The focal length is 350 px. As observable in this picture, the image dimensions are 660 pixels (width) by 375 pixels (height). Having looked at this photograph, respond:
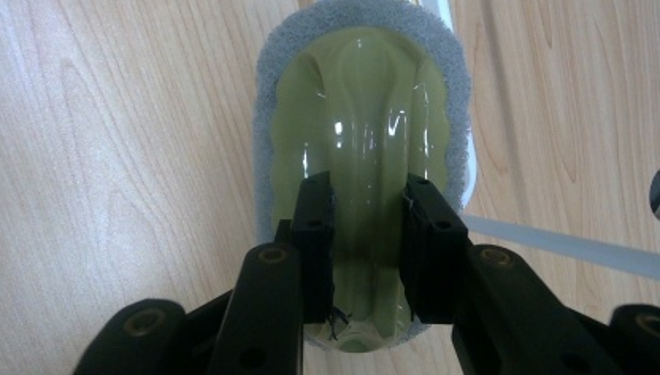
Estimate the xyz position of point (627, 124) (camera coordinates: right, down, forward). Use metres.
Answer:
(0.229, -0.048, 0.264)

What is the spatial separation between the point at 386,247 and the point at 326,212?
2.4 cm

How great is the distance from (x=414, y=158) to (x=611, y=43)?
24.8 centimetres

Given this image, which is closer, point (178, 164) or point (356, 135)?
point (356, 135)

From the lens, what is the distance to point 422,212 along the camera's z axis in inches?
3.30

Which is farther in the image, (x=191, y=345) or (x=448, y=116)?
(x=448, y=116)

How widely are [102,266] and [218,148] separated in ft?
0.252

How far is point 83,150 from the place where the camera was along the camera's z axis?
15.4 centimetres

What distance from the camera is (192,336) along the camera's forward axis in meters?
0.064

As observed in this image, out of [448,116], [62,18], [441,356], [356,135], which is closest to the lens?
[356,135]

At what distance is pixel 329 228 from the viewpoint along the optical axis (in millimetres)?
78

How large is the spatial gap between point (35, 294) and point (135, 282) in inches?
1.57

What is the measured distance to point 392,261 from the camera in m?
0.097

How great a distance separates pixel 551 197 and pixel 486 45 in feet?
0.387

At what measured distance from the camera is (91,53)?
152 mm

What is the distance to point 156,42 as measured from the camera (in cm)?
15.9

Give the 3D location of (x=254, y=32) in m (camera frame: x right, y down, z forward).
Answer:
(-0.038, -0.078, 0.173)

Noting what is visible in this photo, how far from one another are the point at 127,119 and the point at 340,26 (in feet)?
0.365

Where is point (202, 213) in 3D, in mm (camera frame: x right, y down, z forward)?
(-64, 13, 172)

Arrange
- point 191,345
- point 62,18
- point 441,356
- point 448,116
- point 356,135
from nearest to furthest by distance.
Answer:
point 191,345 < point 356,135 < point 448,116 < point 62,18 < point 441,356

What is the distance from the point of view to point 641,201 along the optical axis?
27.8 cm

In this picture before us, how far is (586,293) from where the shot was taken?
10.52 inches

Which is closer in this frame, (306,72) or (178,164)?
(306,72)
